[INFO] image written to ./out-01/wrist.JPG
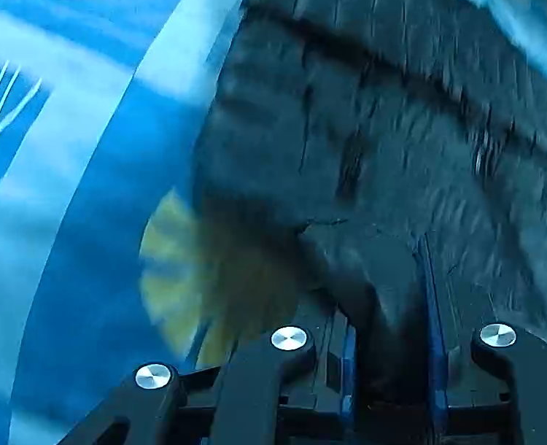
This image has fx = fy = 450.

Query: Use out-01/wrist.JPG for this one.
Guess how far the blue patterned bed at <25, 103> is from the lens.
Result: Roughly 24.5 cm from the viewpoint.
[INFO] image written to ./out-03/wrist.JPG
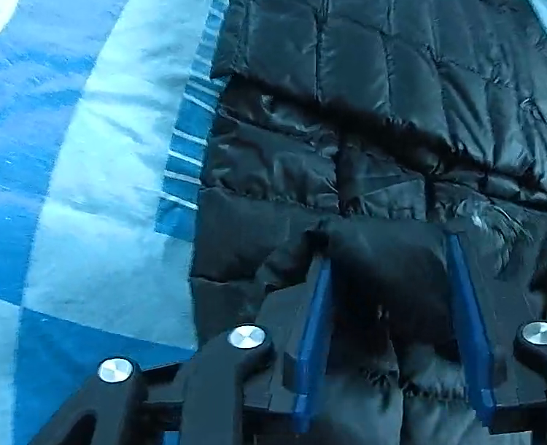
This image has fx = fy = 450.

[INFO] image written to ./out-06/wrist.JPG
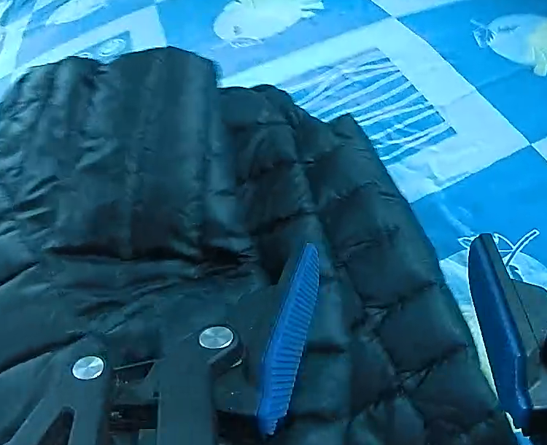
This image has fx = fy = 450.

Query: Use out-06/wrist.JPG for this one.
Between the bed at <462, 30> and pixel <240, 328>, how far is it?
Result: approx 44.6 cm
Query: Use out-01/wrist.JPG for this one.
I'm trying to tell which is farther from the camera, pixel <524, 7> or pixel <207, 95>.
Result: It would be pixel <524, 7>.
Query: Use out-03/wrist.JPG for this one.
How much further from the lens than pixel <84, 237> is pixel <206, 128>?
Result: by 4.2 cm
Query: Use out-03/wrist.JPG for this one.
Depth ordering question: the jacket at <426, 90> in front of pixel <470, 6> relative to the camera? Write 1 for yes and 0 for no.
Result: 1
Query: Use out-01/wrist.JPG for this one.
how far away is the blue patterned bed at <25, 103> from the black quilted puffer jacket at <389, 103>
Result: 28.4 cm or so.
